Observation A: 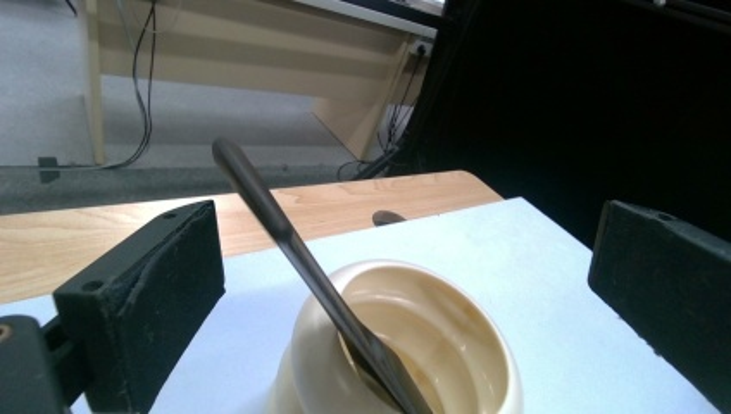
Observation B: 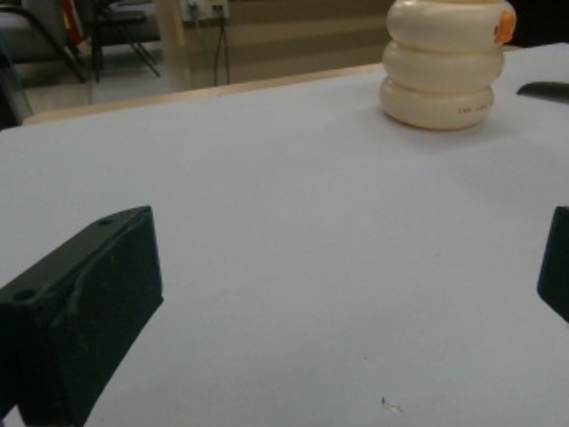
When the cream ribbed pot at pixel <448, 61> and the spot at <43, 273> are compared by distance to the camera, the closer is the spot at <43, 273>.
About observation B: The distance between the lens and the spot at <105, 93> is 9.1 feet.
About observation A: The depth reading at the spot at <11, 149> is 4.2 feet.
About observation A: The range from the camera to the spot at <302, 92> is 5.3 feet.
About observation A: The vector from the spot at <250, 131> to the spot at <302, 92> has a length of 1.4 feet.
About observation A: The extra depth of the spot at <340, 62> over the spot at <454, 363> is 4.7 feet.
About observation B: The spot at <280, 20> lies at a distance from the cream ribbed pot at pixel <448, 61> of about 4.7 feet.
